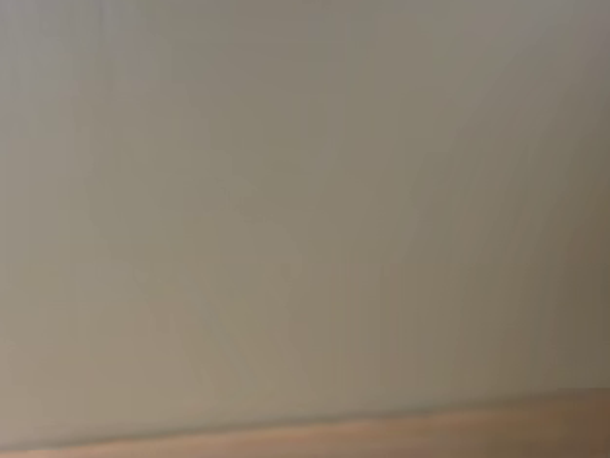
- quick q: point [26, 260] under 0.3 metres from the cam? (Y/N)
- N
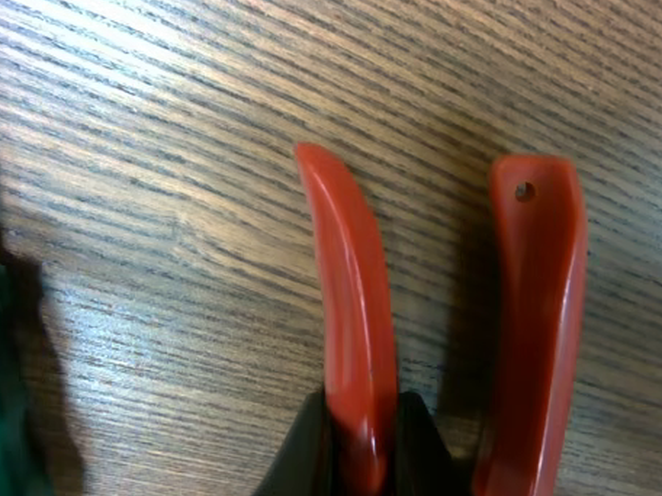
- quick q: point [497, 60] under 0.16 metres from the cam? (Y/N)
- Y
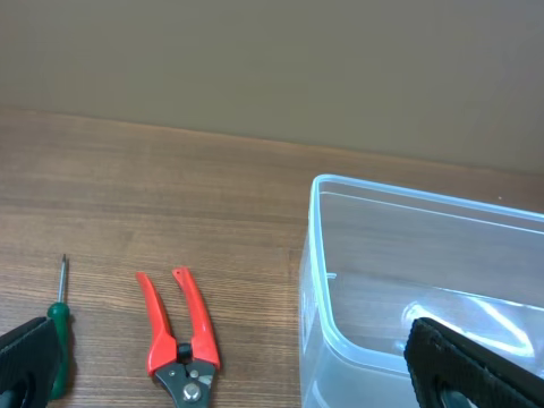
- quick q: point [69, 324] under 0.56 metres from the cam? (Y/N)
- Y
